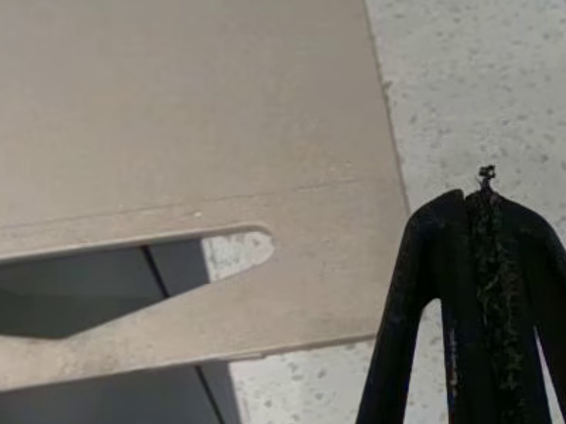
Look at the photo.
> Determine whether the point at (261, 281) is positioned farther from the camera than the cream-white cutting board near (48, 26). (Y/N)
N
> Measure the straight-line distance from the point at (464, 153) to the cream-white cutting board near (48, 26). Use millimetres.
169 millimeters
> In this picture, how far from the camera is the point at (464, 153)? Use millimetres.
339 millimeters
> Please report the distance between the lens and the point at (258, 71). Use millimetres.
359 millimeters
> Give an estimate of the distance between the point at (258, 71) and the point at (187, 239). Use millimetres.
75 millimeters
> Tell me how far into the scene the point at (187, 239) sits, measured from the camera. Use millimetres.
328 millimeters
